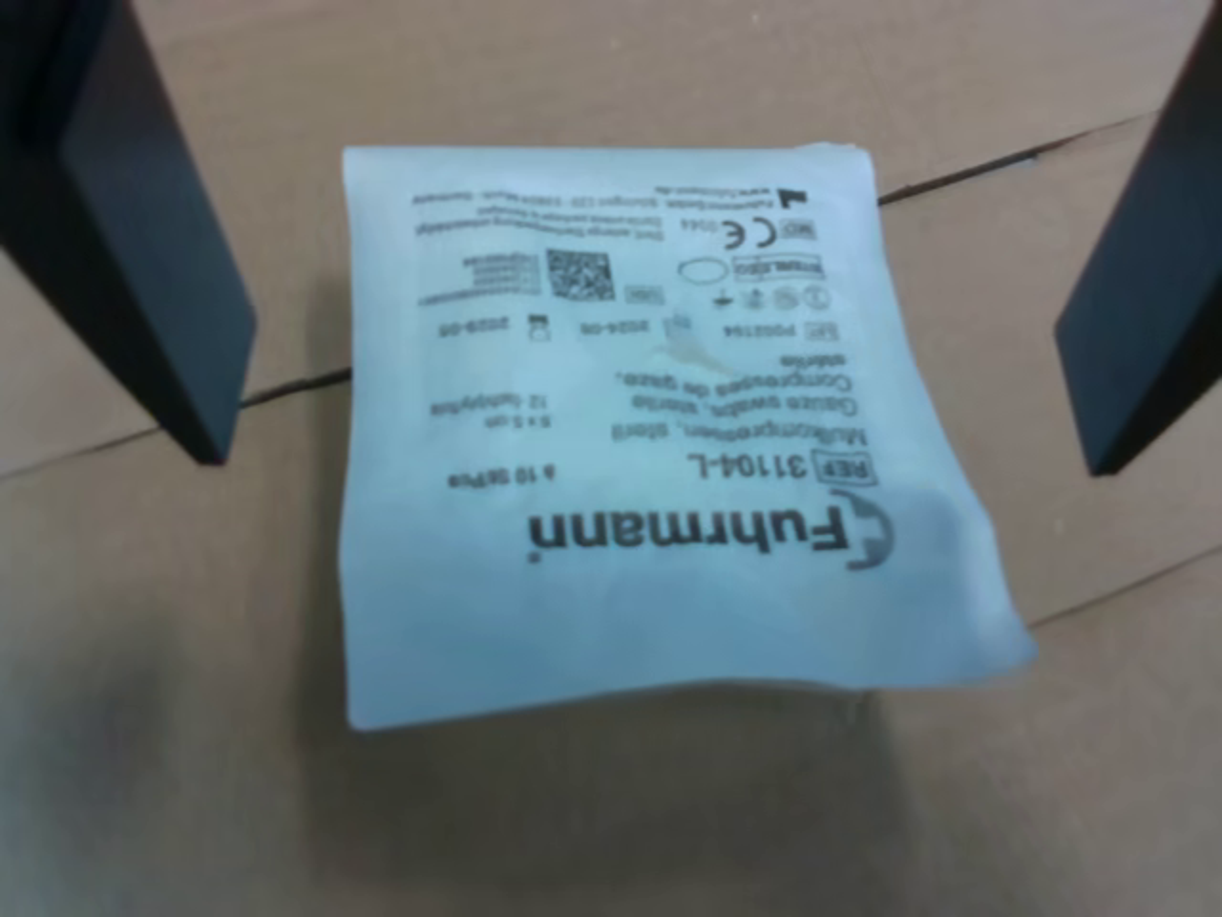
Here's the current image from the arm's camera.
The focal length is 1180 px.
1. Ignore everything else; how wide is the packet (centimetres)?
7.1
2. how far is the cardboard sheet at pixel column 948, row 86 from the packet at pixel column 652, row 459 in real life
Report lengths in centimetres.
11.6
